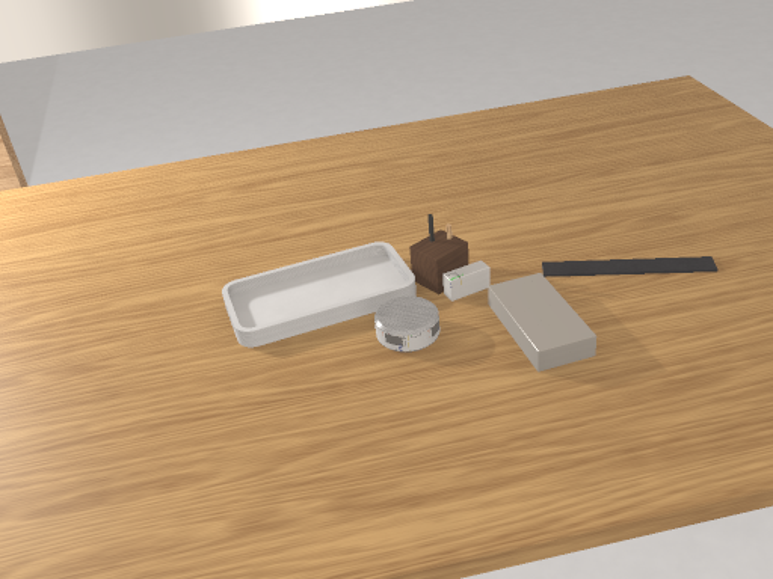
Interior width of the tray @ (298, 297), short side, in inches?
approximately 4.8 inches
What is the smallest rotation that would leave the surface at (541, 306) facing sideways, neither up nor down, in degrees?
approximately 90°
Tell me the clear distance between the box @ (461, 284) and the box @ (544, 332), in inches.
approximately 1.4 inches
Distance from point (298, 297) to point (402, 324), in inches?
approximately 7.7 inches
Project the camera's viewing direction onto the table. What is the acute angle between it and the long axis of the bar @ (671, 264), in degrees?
approximately 81°
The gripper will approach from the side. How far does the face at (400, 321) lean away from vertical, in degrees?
approximately 90°
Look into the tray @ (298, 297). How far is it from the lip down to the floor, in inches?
approximately 0.8 inches
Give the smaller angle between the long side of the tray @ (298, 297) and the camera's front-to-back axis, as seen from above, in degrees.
approximately 74°
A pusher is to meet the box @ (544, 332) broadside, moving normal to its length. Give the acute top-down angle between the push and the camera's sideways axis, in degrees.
approximately 13°
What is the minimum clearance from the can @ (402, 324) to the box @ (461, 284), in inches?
approximately 1.9 inches
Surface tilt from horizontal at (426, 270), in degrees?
approximately 90°
